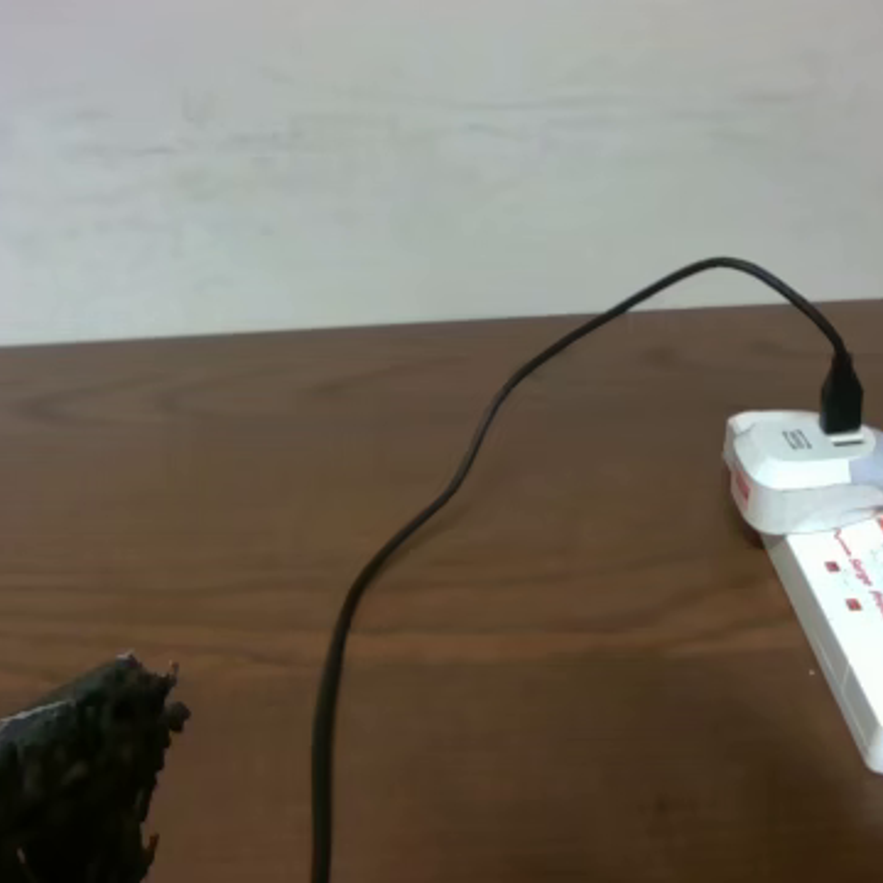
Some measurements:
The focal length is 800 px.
Query: How far left/right must the TCP travel to sit in line with the white adapter at (881, 602)? Round it.
Result: right 0.13 m
Query: From the fingertips, how far forward (along the gripper axis) is the white adapter at (881, 602)? Round it.
Result: 0.18 m
